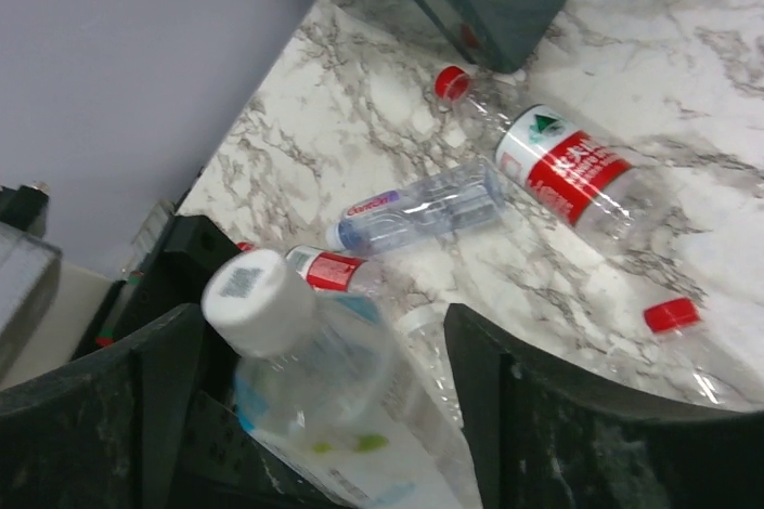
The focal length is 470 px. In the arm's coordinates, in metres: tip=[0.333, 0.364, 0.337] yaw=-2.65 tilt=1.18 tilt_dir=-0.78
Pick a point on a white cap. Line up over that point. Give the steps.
White cap: at (259, 304)
Going straight down, the gripper lands at: (321, 311)
Error right in the picture ≈ -0.008 m
Error up in the picture ≈ 0.001 m
Picture right, in the arm's axes = (cos(yaw), sin(yaw)) = (cos(-2.65), sin(-2.65)) = (-0.882, -0.472)
Picture up, in the arm's axes = (-sin(yaw), cos(yaw)) = (0.472, -0.882)
Move = error right × picture right + error up × picture up = -0.008 × (-0.882, -0.472) + 0.001 × (0.472, -0.882) = (0.008, 0.003) m
Goal = tip + move = (0.333, 0.364) + (0.008, 0.003) = (0.341, 0.367) m
Distance to move = √(0.008² + 0.003²) = 0.009 m
Lined up already (within 0.02 m)? 0.009 < 0.02, so yes
